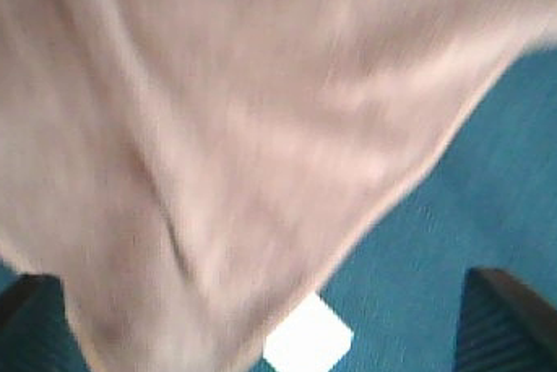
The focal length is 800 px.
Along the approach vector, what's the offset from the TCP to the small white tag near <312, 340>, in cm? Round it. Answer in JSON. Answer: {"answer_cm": 16}
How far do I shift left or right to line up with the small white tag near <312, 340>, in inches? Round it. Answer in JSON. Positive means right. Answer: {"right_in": 1}
